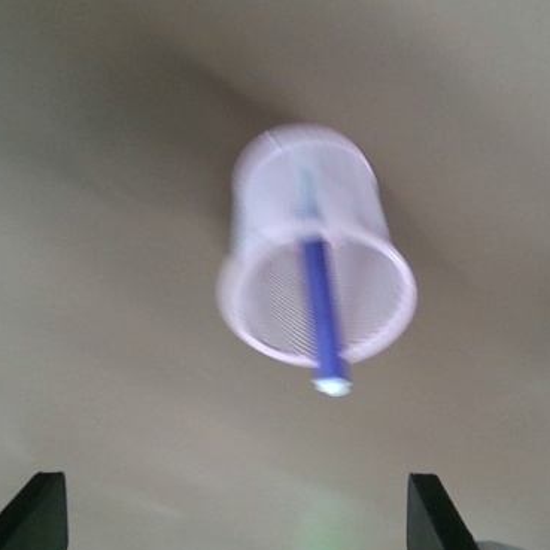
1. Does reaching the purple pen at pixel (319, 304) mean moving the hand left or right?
right
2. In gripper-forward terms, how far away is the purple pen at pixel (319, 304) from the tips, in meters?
0.155
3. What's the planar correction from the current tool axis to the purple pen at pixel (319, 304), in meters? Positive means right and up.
0.035, 0.028
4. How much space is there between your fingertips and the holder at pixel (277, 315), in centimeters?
15.6
